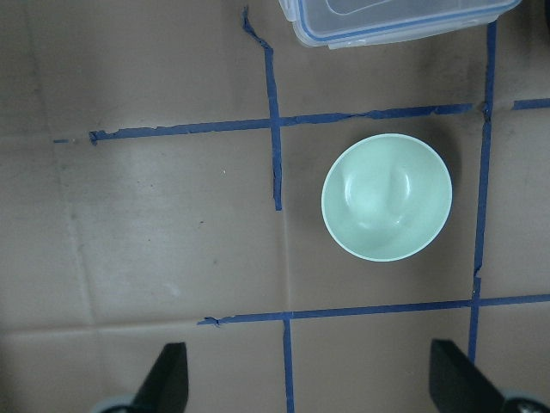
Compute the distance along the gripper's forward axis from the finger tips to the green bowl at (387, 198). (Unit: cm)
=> I'd say 30.7 centimetres.
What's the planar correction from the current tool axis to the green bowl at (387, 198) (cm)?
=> Roughly 11.5 centimetres to the right and 3.9 centimetres up.
